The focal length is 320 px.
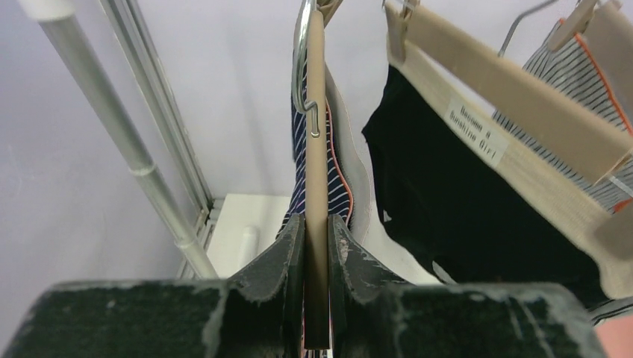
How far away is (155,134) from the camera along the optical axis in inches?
22.51

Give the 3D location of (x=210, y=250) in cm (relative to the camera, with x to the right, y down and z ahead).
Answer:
(-22.3, 14.3, 64.8)

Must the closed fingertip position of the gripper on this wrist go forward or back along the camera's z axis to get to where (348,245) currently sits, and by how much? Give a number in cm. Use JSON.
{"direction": "back", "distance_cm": 4.6}

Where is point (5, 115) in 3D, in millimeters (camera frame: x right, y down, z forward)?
(-311, -63, 315)

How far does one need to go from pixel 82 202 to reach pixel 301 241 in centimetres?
42.4

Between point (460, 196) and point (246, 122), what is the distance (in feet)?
1.42

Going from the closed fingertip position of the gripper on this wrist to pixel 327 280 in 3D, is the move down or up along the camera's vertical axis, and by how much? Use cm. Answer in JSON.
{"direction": "down", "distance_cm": 2.0}

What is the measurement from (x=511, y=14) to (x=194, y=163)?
611mm

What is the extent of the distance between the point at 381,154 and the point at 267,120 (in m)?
0.28

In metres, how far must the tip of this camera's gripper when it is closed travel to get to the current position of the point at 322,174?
0.02

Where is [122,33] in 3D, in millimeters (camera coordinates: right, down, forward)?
(-287, -212, 459)

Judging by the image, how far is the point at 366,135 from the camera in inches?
15.22

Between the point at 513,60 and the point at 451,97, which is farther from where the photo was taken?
the point at 513,60

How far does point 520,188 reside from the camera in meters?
0.22

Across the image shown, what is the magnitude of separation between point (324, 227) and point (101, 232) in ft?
1.47

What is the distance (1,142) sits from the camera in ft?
1.02

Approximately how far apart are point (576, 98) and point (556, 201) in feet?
0.51

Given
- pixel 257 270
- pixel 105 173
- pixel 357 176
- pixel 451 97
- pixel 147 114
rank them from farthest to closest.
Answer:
pixel 147 114 > pixel 105 173 > pixel 451 97 > pixel 357 176 > pixel 257 270

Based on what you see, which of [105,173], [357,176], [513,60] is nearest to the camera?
[357,176]

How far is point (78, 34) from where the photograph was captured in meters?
0.20

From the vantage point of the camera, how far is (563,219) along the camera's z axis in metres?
0.20

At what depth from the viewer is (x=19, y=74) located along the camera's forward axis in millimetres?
326

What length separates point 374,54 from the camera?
19.70 inches

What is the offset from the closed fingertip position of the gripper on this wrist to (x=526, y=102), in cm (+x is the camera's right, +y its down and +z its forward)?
(12.7, -6.6, 4.5)

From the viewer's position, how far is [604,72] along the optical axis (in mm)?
271

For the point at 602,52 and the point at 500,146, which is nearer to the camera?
the point at 500,146

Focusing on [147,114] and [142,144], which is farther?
[147,114]
